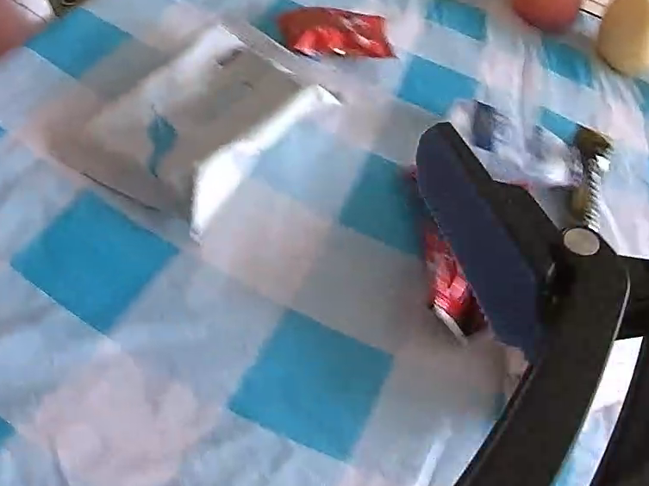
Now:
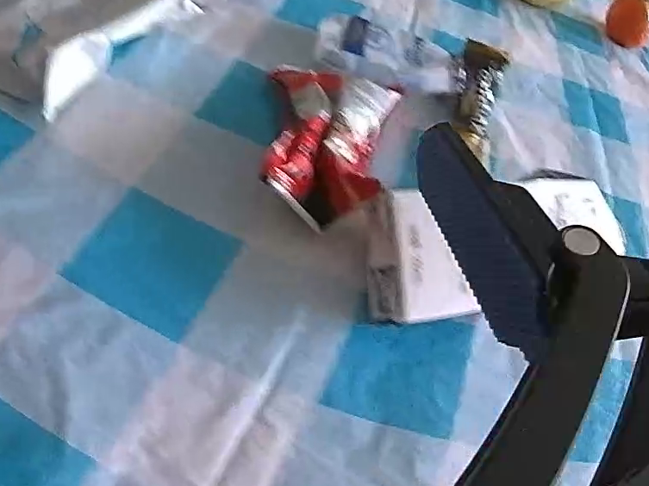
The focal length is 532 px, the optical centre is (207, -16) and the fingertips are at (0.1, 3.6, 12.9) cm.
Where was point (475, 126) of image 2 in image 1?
[588, 221]
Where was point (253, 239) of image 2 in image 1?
[402, 352]
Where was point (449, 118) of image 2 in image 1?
[561, 209]
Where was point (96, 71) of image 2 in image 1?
[240, 179]
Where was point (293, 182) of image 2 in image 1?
[453, 306]
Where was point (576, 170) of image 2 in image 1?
out of view
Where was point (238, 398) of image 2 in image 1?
out of view
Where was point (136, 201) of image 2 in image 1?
[292, 323]
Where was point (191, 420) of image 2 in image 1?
out of view
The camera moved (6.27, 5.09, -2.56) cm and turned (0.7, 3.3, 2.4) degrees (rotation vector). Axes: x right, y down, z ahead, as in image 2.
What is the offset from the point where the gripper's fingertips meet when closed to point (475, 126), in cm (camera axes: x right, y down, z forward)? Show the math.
In image 1: (588, 221)
Lens distortion: too large to triangulate
Depth by eye ≈ 25.6 cm
Right of the camera ≈ 14.6 cm
Down from the camera ≈ 7.8 cm
Offset = (right, down, depth) − fingertips = (14.6, 7.8, 25.6) − (0.1, 3.6, 12.9) = (14.5, 4.2, 12.7) cm
Would the fingertips close on that exact spot? no
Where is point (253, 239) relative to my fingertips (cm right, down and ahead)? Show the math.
In image 1: (402, 352)
Lens distortion: too large to triangulate
Depth by eye ≈ 20.7 cm
Right of the camera ≈ 2.0 cm
Down from the camera ≈ 10.9 cm
Offset = (right, down, depth) − fingertips = (2.0, 10.9, 20.7) − (0.1, 3.6, 12.9) = (1.9, 7.3, 7.8) cm
Would the fingertips close on that exact spot? no
